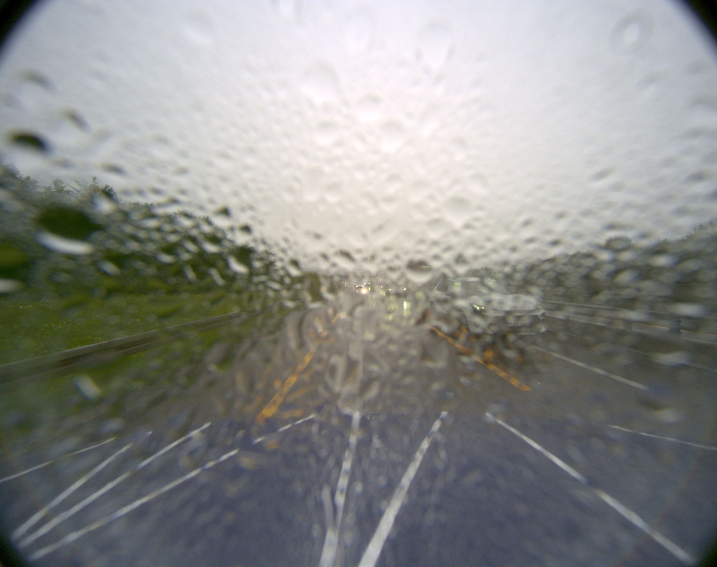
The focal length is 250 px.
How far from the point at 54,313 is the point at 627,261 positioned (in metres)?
58.1

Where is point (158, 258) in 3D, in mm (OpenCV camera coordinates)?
(-24880, -3378, 31116)

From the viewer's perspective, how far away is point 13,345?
22.9 feet

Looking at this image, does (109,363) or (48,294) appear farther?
(48,294)

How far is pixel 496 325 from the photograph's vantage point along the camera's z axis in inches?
248

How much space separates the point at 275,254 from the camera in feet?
181

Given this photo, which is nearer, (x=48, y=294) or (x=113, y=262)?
(x=48, y=294)

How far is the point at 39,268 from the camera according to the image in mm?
20842

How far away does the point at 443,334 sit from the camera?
7800 millimetres

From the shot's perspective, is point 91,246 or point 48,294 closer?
point 48,294

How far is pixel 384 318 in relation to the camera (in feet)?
36.8

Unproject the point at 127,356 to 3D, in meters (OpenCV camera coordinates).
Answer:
(-3.77, 1.14, 4.08)

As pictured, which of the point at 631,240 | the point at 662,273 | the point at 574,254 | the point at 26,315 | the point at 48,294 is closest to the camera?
the point at 26,315

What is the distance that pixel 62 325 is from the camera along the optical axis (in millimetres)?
9446

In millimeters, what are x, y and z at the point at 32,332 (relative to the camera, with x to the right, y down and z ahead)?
(-10711, 1514, 8237)

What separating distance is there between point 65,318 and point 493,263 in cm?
1623

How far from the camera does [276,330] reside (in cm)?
922

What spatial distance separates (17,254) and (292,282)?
121ft

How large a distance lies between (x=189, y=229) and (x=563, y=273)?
63.8m

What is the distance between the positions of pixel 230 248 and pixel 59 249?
67.3 ft

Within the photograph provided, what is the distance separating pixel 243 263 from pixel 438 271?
33.8 meters

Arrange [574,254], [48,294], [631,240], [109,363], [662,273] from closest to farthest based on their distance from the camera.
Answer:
[109,363] < [48,294] < [662,273] < [631,240] < [574,254]

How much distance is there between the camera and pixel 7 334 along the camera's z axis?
26.4 ft
